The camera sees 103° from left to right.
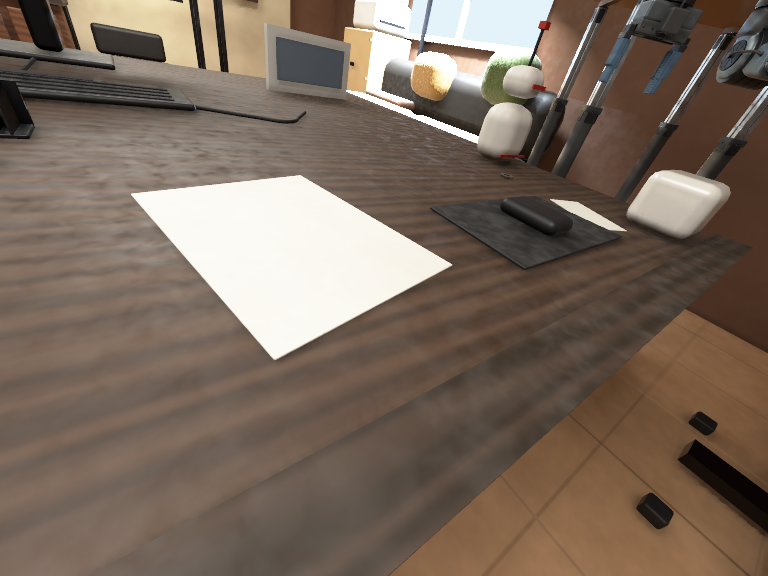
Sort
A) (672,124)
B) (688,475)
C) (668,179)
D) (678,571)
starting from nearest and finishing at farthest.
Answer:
(668,179) < (678,571) < (688,475) < (672,124)

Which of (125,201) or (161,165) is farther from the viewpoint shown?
(161,165)

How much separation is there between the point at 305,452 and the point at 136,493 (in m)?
0.10

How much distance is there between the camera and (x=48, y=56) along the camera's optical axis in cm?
112.1

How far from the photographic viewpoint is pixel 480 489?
0.21m

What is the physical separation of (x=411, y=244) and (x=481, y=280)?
0.12 meters

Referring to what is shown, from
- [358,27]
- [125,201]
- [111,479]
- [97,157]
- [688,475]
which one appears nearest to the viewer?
[111,479]

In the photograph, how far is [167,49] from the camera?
12.334ft

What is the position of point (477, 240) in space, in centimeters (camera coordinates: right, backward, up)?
(17.2, -56.7, 8.7)

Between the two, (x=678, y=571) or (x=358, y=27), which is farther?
(x=358, y=27)

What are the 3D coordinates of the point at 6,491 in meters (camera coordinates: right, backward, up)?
(-0.215, -0.176, -0.116)

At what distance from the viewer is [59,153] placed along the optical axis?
0.54m

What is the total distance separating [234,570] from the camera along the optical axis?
0.529 ft

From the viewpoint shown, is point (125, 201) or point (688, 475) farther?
point (688, 475)

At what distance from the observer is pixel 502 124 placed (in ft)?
3.43

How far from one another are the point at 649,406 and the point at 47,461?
183.7 cm

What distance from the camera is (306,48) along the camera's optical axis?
1535 mm

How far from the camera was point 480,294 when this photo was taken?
426mm

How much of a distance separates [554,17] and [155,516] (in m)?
3.44

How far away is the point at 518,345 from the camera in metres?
0.34

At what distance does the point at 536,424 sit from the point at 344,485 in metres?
0.17

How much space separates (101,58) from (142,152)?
1.17 metres

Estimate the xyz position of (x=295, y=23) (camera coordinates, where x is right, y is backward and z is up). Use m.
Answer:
(-1.272, -4.442, 3.802)
